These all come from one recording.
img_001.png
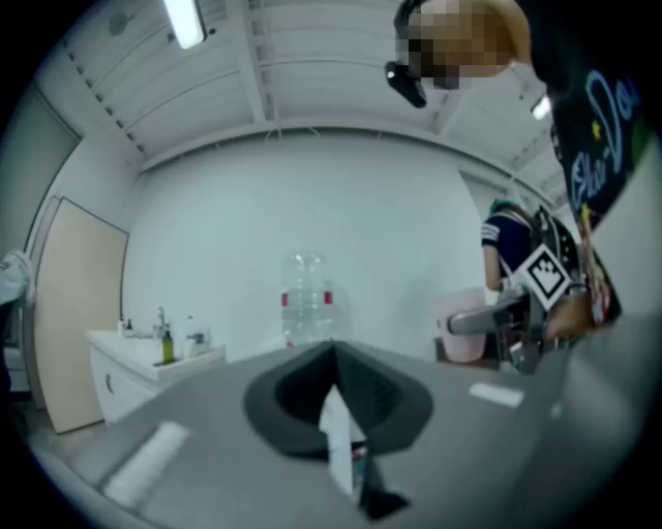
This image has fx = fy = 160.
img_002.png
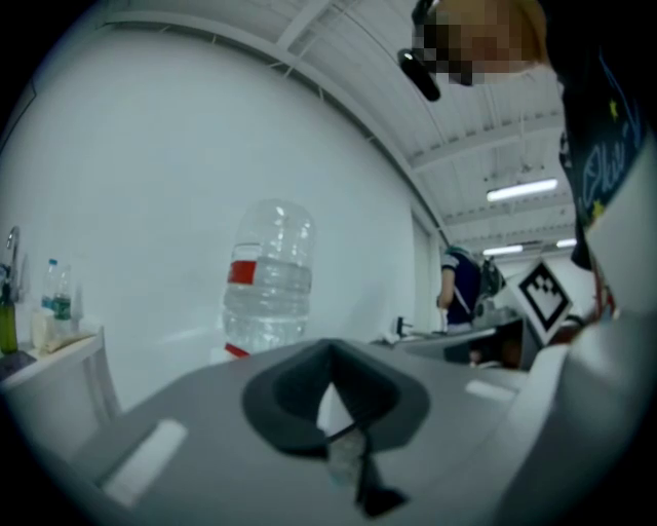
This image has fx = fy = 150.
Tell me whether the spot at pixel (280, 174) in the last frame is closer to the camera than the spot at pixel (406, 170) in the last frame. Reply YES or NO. YES.
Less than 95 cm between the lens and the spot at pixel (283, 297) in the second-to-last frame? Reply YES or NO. YES.
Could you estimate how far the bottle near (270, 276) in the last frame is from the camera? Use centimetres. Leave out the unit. 34.7
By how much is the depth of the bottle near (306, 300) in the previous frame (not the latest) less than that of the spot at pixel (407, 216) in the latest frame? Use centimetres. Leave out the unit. 129.3
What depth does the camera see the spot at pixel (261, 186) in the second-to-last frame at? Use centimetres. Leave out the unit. 116.5
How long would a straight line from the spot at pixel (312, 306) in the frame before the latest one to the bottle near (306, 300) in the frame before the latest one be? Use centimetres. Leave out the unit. 3.6
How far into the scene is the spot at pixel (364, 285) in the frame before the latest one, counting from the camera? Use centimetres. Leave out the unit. 97.7
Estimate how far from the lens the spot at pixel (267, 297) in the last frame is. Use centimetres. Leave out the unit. 33.6
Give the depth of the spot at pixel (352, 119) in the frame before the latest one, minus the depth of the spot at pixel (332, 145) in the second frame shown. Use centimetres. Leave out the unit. 17.7
